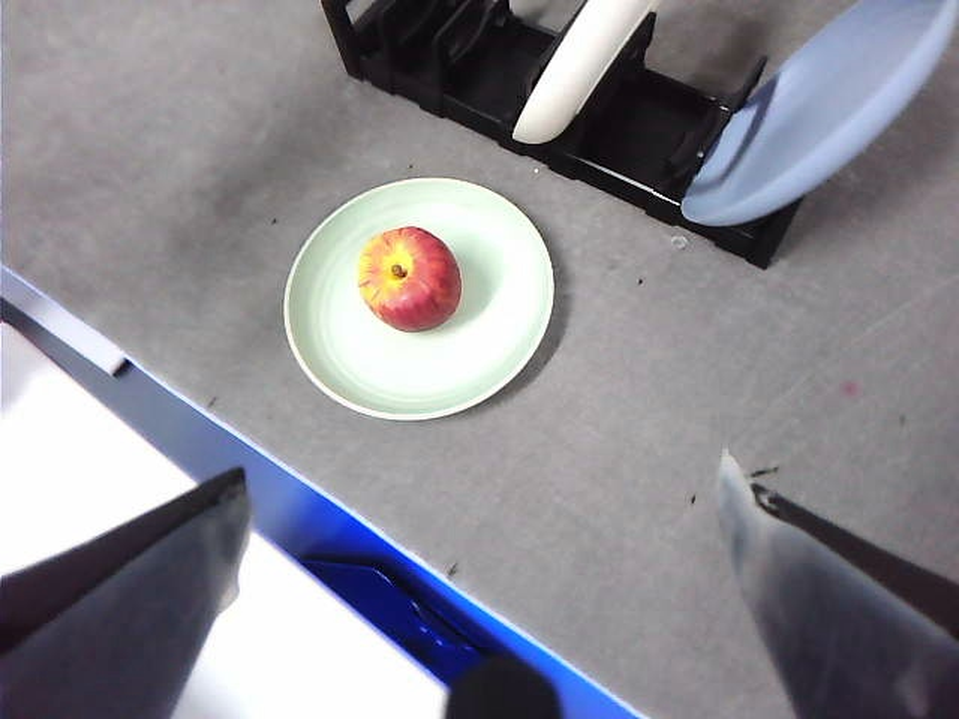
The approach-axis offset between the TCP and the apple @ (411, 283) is 32 cm.
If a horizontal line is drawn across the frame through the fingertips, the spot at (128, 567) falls below it.
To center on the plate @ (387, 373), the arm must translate left.
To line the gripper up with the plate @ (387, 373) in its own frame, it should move 7 cm to the left and 12 cm down.
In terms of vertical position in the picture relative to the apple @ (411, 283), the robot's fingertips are further down.
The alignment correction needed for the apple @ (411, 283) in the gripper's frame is 5 cm to the left and 4 cm down.
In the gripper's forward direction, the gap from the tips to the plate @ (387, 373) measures 34 cm.
